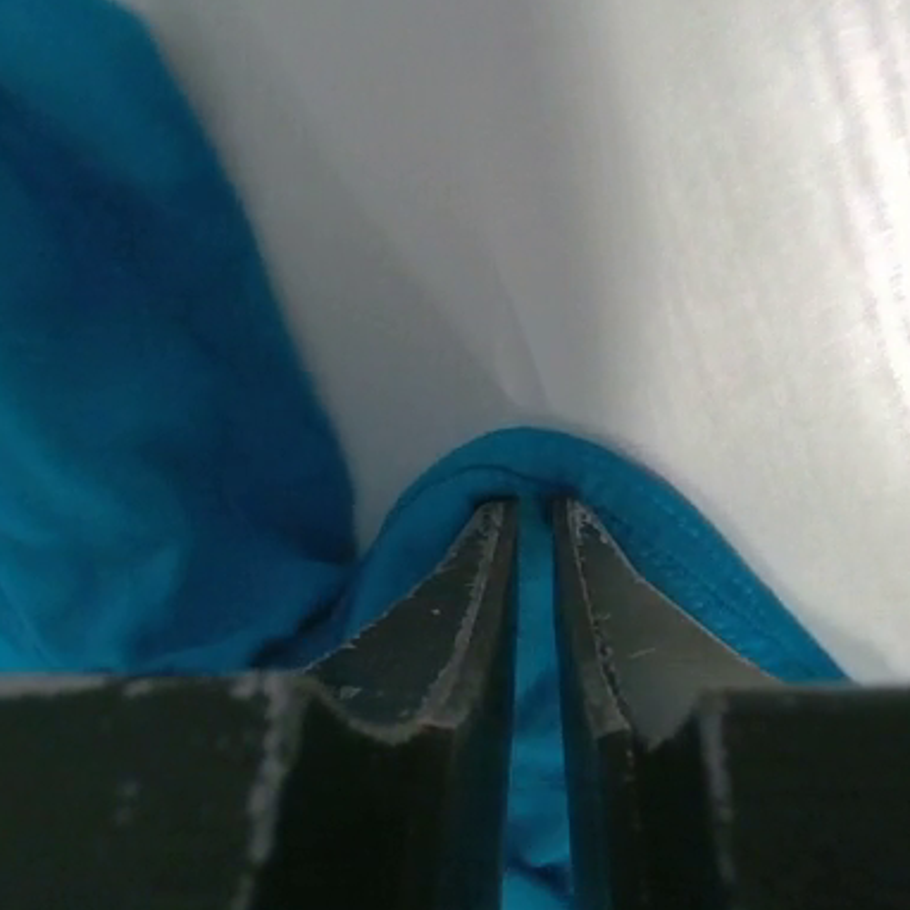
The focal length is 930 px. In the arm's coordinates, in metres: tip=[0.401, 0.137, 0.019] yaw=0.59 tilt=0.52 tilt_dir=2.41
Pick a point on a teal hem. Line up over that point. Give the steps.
Teal hem: pixel (677, 530)
Going straight down, the gripper lands at: (533, 511)
Gap right in the picture ≈ 0.024 m
Gap up in the picture ≈ -0.004 m
Picture right, in the arm's axes = (cos(yaw), sin(yaw)) = (cos(0.59), sin(0.59)) = (0.831, 0.556)
Picture up, in the arm's axes = (-sin(yaw), cos(yaw)) = (-0.556, 0.831)
Move = gap right × picture right + gap up × picture up = 0.024 × (0.831, 0.556) + (-0.004) × (-0.556, 0.831) = (0.022, 0.010) m
Goal = tip + move = (0.401, 0.137) + (0.022, 0.010) = (0.423, 0.147) m
Distance to move = √(0.022² + 0.010²) = 0.024 m
Lined up before moving (within 0.02 m)? 0.024 ≥ 0.02, so no
